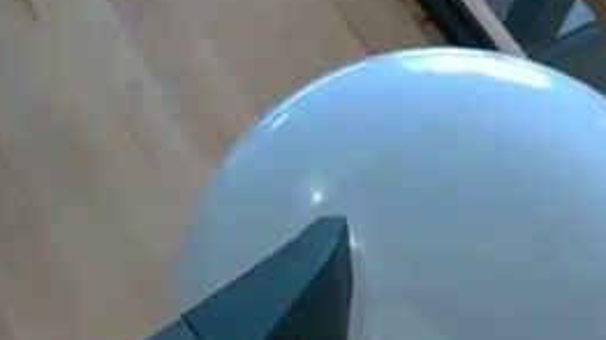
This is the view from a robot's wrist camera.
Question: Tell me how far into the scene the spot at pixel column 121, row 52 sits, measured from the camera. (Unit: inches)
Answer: 19.7 in

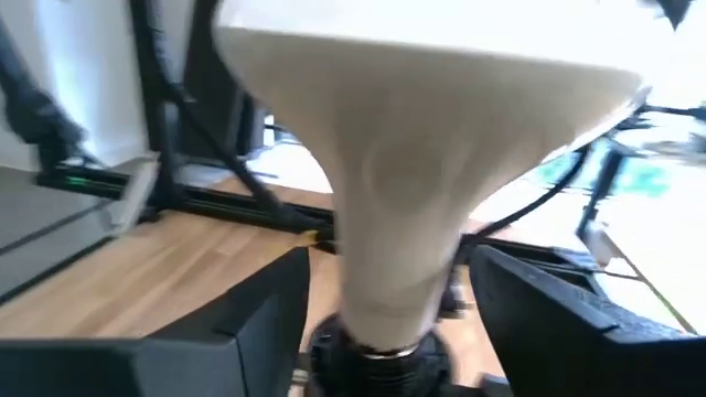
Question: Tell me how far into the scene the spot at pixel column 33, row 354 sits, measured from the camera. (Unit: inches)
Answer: 1.4 in

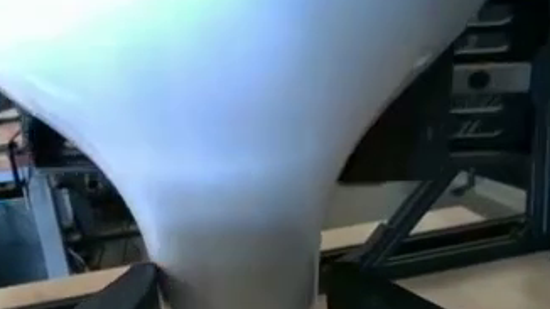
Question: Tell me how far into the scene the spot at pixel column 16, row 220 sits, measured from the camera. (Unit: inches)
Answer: 82.9 in

